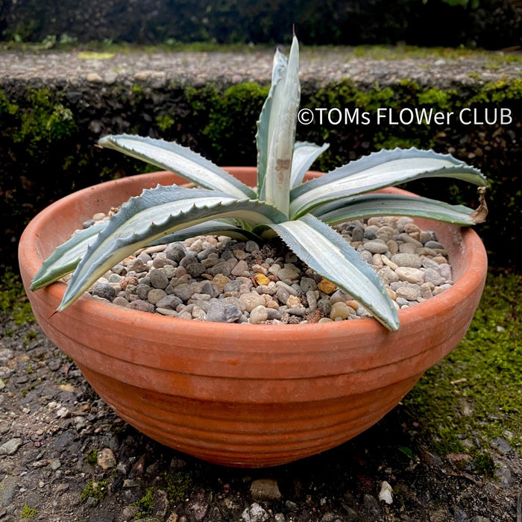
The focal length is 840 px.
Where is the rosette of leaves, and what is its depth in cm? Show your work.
Location: (262, 200)
Edge pixels: (46, 260), (482, 178)
Size in the image = √((482 - 46)² + (260 - 178)²) = 444 px
Real size ≈ 28.0 cm
Depth = focal length · real size / size in the image = 840 · 28.0 / 444 = 53.0 cm
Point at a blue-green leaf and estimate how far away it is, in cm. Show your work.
Location: (89, 235)
Edge pixels: (35, 275), (254, 235)
Size in the image = √((254 - 35)² + (275 - 235)²) = 223 px
Real size ≈ 12.9 cm
Depth = focal length · real size / size in the image = 840 · 12.9 / 223 = 48.6 cm
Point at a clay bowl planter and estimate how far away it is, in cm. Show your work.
Location: (246, 362)
Edge pixels: (45, 332), (436, 362)
Size in the image = √((436 - 45)² + (362 - 332)²) = 392 px
Real size ≈ 21.8 cm
Depth = focal length · real size / size in the image = 840 · 21.8 / 392 = 46.7 cm
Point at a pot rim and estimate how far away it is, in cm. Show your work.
Location: (242, 331)
Edge pixels: (22, 268), (481, 282)
Size in the image = √((481 - 22)² + (282 - 268)²) = 459 px
Real size ≈ 25.2 cm
Depth = focal length · real size / size in the image = 840 · 25.2 / 459 = 46.1 cm
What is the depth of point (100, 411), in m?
0.63
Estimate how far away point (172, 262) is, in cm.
54.2
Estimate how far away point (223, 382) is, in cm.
44.9
